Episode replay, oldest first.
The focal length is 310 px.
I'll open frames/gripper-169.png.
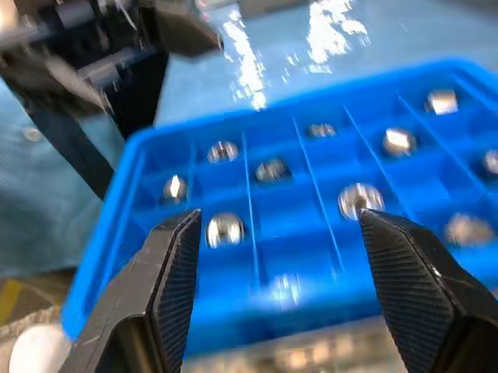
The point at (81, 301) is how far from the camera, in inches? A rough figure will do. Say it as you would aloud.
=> eight inches
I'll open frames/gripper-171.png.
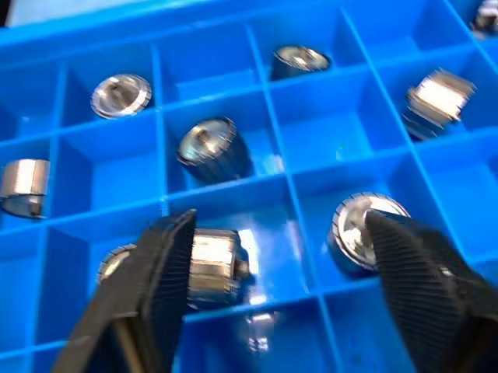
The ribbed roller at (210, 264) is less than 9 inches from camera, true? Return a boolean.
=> true
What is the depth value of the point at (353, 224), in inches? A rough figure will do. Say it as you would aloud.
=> five inches
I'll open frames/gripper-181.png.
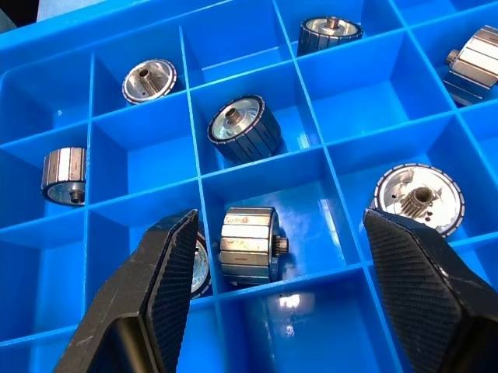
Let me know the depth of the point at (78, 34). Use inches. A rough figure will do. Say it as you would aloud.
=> seven inches
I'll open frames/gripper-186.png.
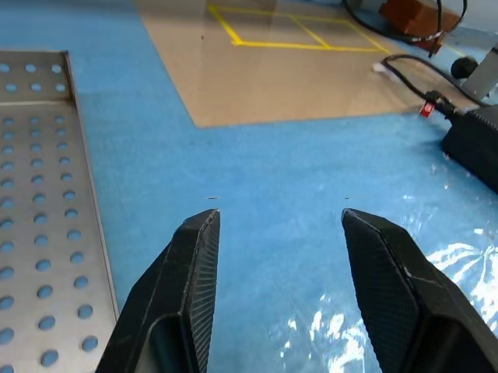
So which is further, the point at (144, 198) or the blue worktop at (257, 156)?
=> the blue worktop at (257, 156)
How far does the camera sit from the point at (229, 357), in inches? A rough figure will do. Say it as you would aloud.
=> six inches
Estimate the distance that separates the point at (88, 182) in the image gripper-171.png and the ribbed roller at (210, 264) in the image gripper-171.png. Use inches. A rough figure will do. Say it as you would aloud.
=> four inches
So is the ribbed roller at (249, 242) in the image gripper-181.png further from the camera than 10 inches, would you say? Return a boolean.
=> false
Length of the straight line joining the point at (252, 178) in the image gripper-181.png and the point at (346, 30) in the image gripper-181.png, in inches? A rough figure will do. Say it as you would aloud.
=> four inches
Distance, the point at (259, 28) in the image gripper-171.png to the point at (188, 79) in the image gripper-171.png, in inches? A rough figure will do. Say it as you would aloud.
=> two inches
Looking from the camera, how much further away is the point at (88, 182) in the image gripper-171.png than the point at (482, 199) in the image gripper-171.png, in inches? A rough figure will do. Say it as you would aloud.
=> one inch
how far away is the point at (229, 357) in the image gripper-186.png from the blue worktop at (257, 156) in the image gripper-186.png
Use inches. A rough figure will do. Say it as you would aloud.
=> six inches
